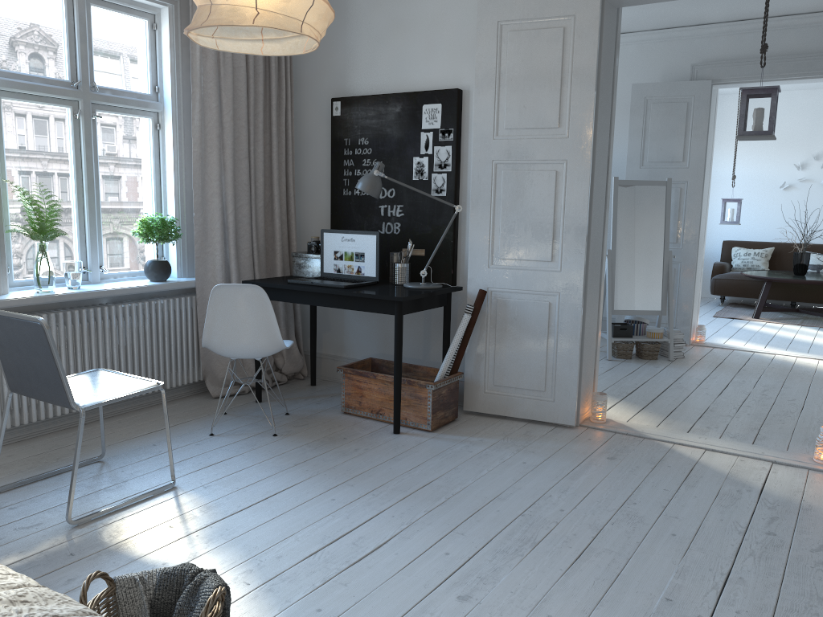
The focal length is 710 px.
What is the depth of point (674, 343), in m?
6.049
